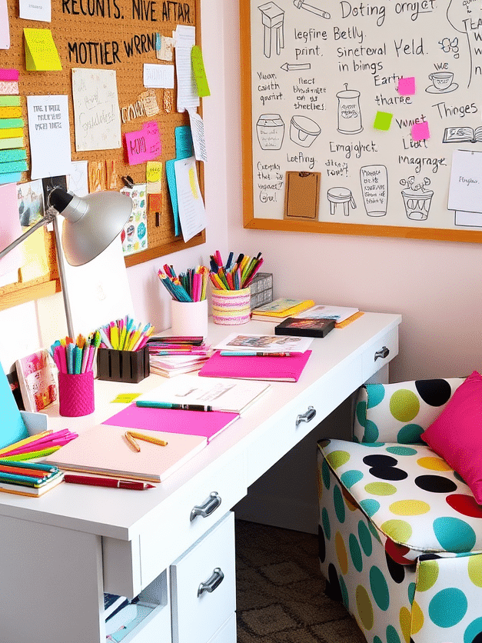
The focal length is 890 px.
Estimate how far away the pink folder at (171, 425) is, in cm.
184.7
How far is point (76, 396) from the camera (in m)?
1.897
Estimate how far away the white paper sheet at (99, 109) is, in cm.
228.0
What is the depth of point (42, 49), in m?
2.059
